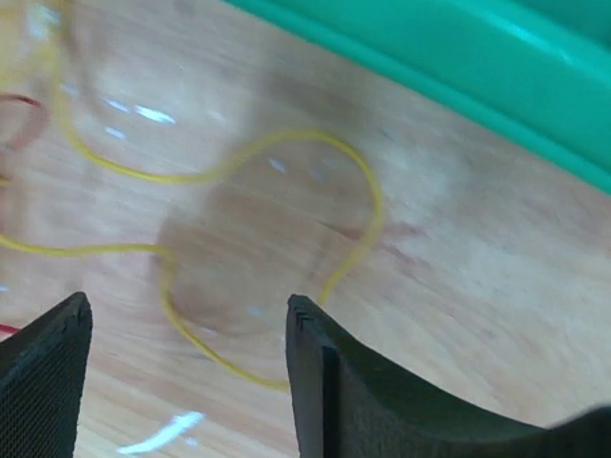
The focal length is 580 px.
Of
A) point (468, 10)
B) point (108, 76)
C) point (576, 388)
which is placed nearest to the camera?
point (468, 10)

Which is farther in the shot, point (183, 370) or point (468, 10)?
point (183, 370)

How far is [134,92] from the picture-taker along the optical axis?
0.162 meters

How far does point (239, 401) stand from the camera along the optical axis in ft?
0.615

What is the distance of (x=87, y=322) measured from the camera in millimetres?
138

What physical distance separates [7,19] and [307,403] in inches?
5.29

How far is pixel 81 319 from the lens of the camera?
13.0 centimetres

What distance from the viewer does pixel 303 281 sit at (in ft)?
0.579

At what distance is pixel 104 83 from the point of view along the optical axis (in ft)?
0.530

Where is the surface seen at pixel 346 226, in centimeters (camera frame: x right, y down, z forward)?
(1.1, -0.1, 17.2)

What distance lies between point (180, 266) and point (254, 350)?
3.5 centimetres

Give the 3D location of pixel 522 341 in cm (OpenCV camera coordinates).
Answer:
(6.2, 3.3, 18.0)

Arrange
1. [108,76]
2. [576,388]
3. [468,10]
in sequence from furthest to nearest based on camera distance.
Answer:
[576,388]
[108,76]
[468,10]

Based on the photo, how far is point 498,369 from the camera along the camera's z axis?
7.20 inches

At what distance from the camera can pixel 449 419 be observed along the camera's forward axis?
75 mm

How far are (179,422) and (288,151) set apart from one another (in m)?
0.097

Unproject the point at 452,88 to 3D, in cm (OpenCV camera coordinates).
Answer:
(3.0, -3.0, 12.9)

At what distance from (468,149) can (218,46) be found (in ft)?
0.242

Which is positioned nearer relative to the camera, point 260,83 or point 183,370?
point 260,83

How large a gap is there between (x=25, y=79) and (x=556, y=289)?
0.165 meters

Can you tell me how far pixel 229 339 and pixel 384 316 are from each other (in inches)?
1.89

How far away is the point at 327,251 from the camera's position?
17.4cm

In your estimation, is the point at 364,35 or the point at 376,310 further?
the point at 376,310
